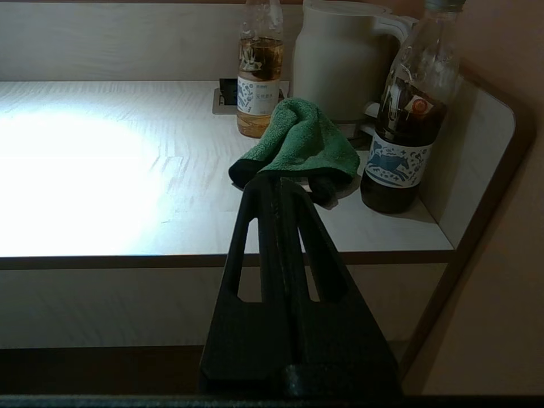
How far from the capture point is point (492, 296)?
389 mm

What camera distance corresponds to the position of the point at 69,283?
0.375 m

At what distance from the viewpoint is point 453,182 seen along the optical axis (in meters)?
0.401

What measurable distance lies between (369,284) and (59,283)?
1.123 ft

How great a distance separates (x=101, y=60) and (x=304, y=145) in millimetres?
527

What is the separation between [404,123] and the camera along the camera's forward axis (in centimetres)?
37.5

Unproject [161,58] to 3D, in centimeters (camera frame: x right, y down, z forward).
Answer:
(-22.6, -29.8, 73.1)

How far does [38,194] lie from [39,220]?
55mm

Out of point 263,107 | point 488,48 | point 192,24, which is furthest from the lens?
point 192,24

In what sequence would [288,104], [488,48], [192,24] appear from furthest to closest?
1. [192,24]
2. [288,104]
3. [488,48]

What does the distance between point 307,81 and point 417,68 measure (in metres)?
0.192

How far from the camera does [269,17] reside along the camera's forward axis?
1.597 feet

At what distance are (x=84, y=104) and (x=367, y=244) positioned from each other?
55.6 cm

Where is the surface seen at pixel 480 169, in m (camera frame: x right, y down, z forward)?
(0.199, -0.033, 0.363)

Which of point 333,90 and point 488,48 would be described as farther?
point 333,90

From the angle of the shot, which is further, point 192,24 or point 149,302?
point 192,24

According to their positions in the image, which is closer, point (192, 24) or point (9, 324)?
point (9, 324)

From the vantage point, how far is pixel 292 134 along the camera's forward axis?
0.446m

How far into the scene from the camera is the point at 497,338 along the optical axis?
385 mm

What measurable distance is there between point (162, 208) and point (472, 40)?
1.258 ft

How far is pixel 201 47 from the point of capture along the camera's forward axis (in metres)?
0.729

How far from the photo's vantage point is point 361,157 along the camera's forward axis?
54.3 cm

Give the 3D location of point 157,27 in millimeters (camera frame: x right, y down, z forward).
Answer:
(-224, -345, 697)
